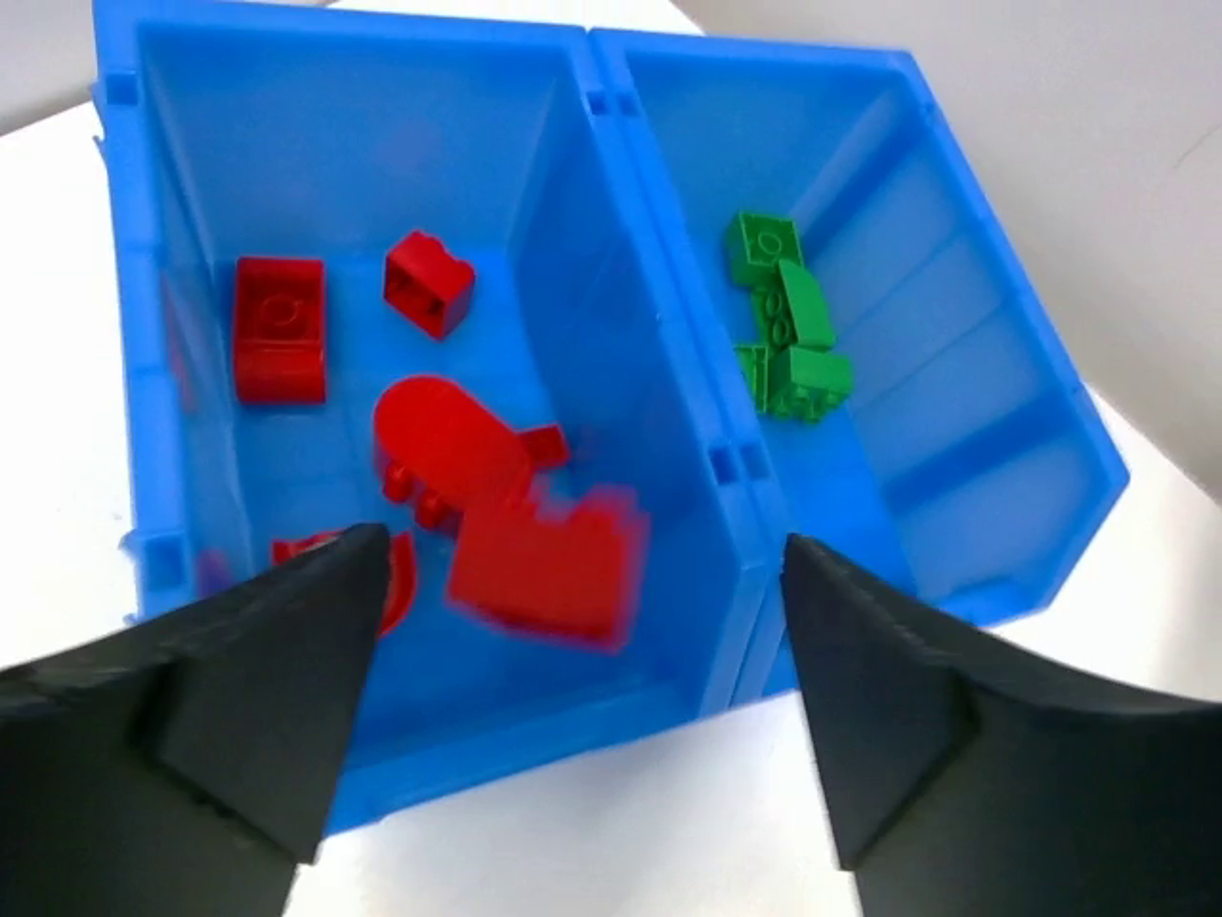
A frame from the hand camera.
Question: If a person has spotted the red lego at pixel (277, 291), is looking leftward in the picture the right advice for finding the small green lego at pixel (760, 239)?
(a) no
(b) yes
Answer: (a) no

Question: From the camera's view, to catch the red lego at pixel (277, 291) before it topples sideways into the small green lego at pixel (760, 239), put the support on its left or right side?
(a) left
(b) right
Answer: (b) right

